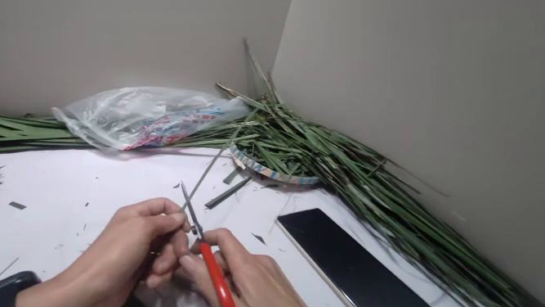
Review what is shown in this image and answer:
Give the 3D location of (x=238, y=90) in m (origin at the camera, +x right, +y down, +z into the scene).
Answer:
(-0.072, -0.200, 0.627)

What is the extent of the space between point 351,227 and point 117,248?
1.094 feet

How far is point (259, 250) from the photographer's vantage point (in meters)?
0.378

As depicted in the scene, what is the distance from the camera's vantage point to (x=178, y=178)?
0.444 metres

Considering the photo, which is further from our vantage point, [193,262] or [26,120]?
[26,120]

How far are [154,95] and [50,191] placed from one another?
0.272 m

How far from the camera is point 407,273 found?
0.410 metres

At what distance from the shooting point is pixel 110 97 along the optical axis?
381 millimetres

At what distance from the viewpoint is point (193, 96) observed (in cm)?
54.2

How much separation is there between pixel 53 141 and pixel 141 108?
0.643ft

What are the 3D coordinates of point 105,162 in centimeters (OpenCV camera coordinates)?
(-29.9, 3.3, 43.0)

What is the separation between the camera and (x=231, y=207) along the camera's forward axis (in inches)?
16.56

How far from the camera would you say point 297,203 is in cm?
46.2

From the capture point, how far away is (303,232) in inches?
16.23

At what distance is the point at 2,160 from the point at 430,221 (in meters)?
0.656

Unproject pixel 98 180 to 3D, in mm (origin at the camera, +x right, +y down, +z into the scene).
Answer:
(-278, 70, 389)

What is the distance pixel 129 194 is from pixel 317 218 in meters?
0.274

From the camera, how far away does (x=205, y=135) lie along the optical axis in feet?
1.673

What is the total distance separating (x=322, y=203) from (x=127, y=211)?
1.029 feet
